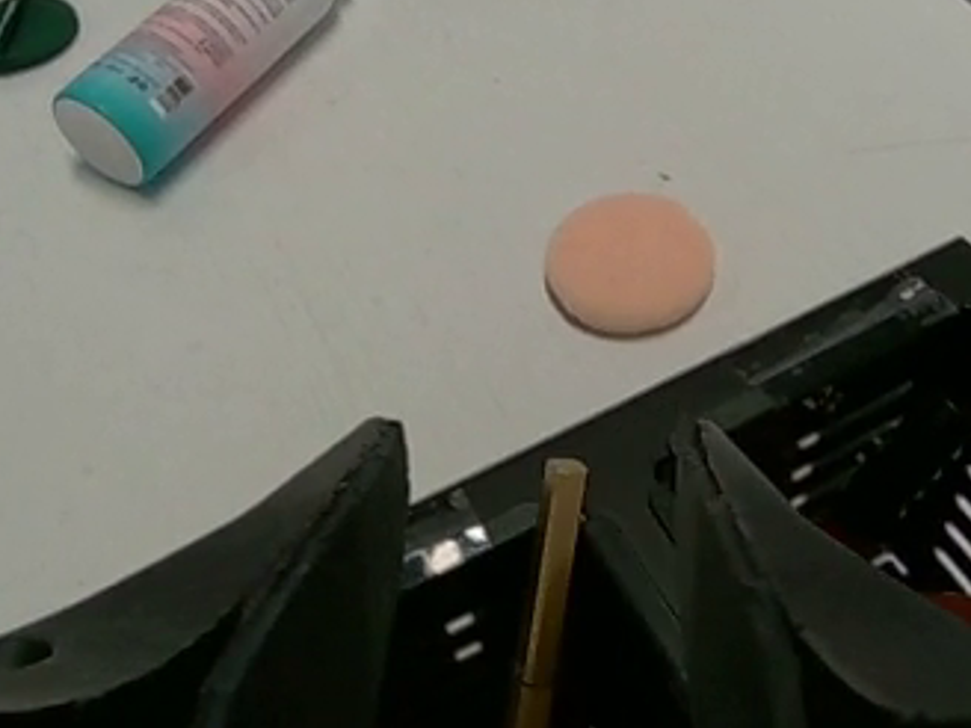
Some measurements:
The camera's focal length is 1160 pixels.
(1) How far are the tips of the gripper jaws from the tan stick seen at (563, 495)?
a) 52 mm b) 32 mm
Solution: a
